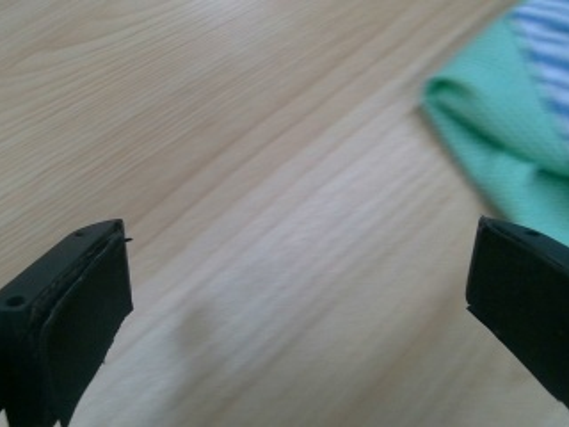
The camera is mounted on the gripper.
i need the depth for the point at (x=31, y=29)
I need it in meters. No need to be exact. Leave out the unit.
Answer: 0.18
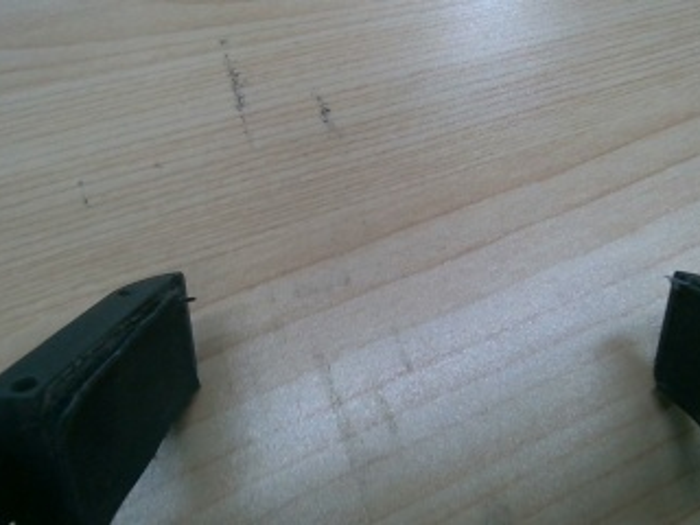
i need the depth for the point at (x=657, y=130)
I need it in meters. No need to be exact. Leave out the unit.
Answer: 0.12
